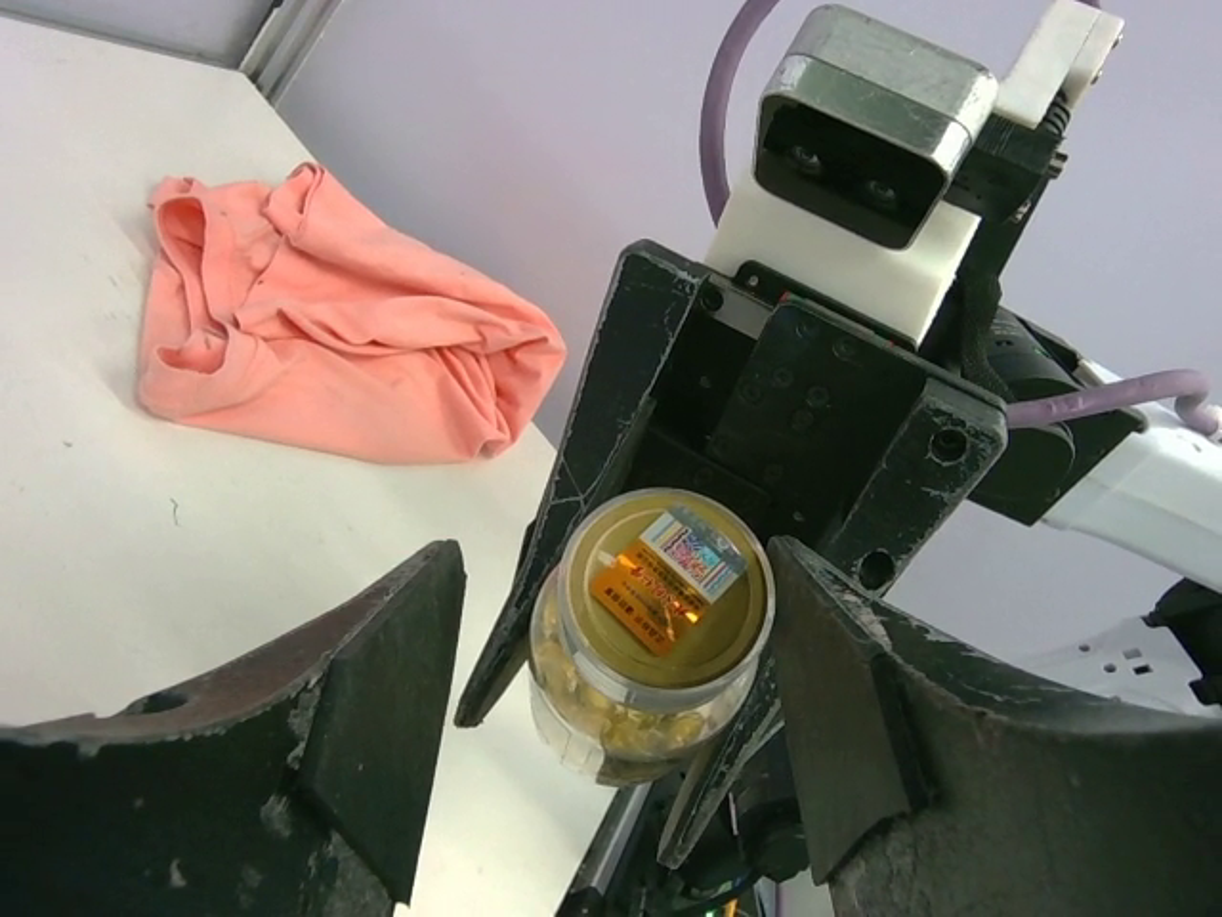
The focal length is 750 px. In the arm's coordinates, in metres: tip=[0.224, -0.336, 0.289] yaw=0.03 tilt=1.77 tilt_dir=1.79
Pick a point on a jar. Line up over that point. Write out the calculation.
Jar: at (625, 707)
Spot straight below the gripper: (611, 553)
Gap right in the image ~ 0.010 m
Gap up in the image ~ -0.027 m
Image right, in the arm's axes = (cos(yaw), sin(yaw)) = (cos(0.03), sin(0.03)) = (1.000, 0.030)
Image up, in the arm's axes = (-sin(yaw), cos(yaw)) = (-0.030, 1.000)
Move = gap right * image right + gap up * image up = 0.010 * (1.000, 0.030) + (-0.027) * (-0.030, 1.000) = (0.011, -0.027) m
Goal = tip + move = (0.224, -0.336) + (0.011, -0.027) = (0.235, -0.363) m
Distance to move = sqrt(0.011**2 + (-0.027)**2) = 0.029 m
Lined up to begin with (within 0.02 m)? 0.029 >= 0.02, so no
